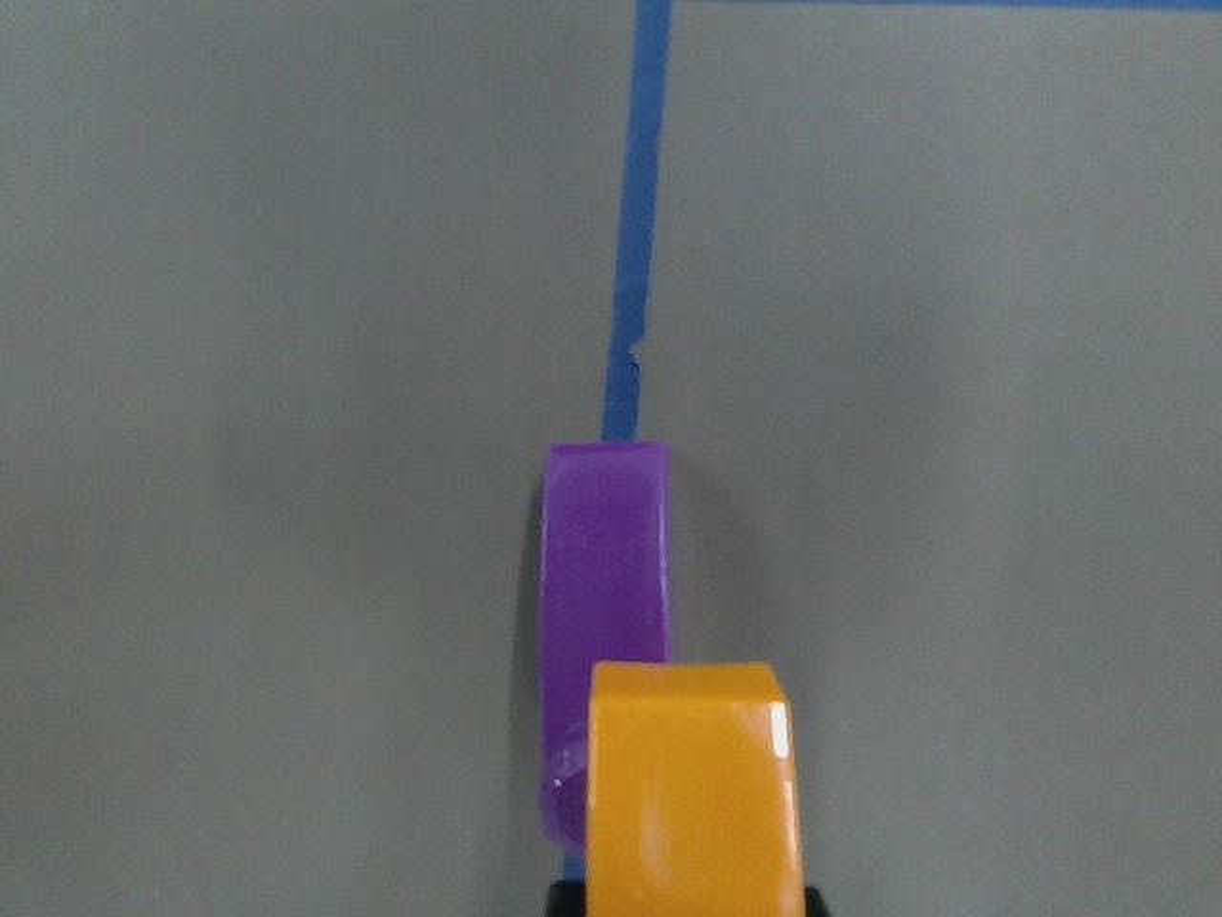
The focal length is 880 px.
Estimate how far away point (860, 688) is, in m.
0.24
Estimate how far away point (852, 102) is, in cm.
24.0
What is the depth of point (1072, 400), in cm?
23.2
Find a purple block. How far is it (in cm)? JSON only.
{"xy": [604, 610], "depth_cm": 21.0}
